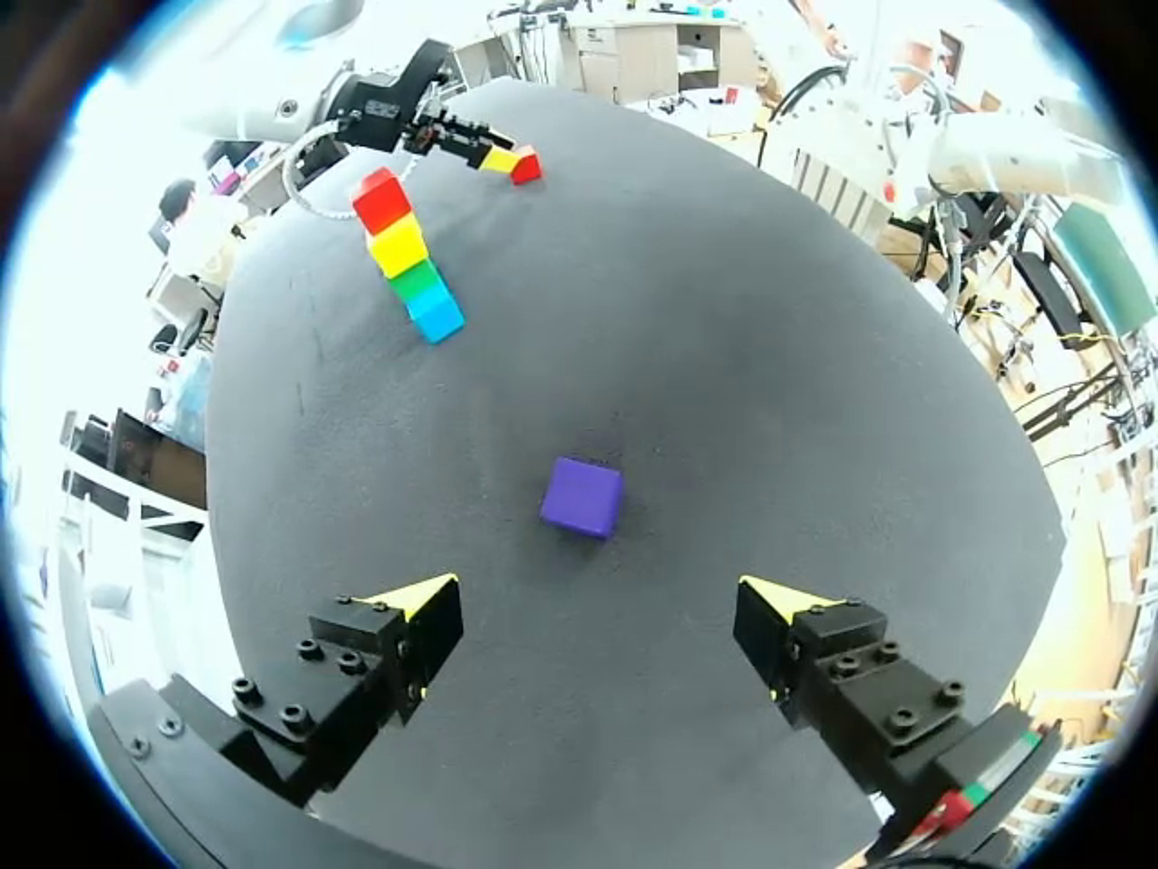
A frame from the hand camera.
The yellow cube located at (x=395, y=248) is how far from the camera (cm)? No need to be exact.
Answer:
19 centimetres.
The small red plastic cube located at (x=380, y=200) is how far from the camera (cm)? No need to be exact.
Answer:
16 centimetres.
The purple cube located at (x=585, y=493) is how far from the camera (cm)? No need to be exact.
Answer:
17 centimetres.
